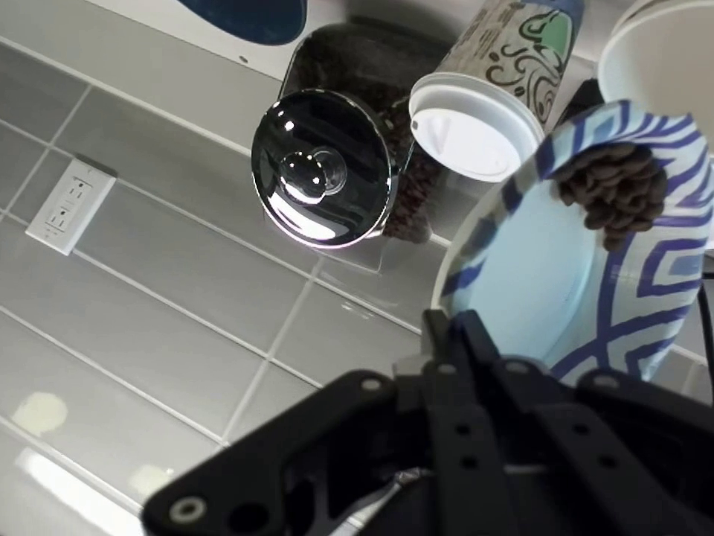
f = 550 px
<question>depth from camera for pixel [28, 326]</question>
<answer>0.649m</answer>
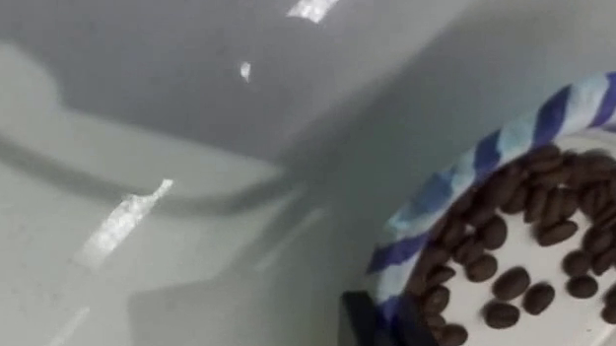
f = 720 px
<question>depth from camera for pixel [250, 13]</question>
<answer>0.164m</answer>
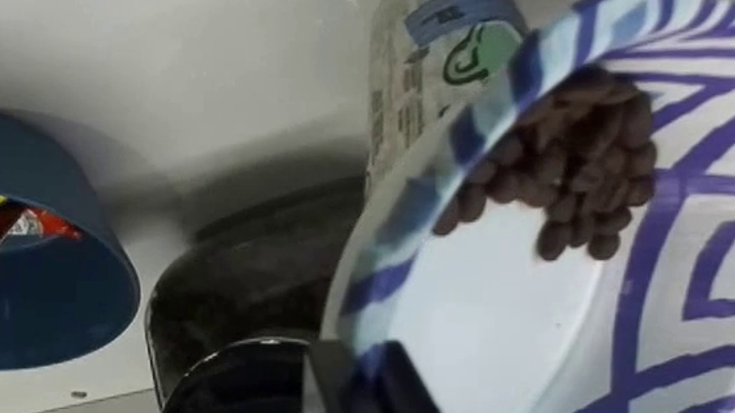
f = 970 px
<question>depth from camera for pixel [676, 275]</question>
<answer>0.222m</answer>
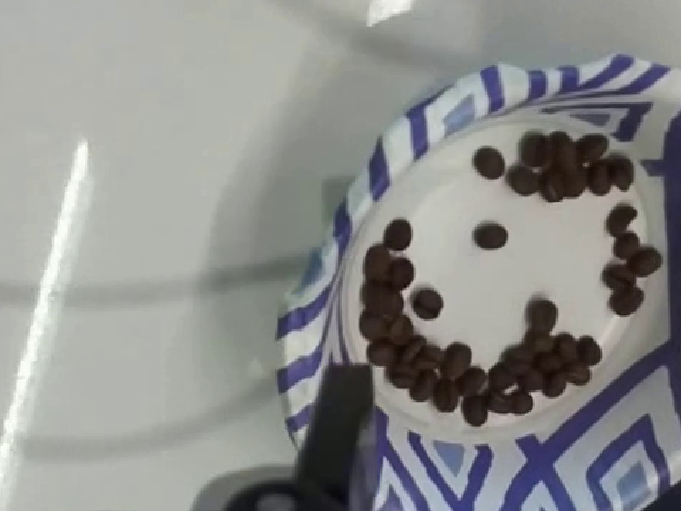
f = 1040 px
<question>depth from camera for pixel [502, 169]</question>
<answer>0.294m</answer>
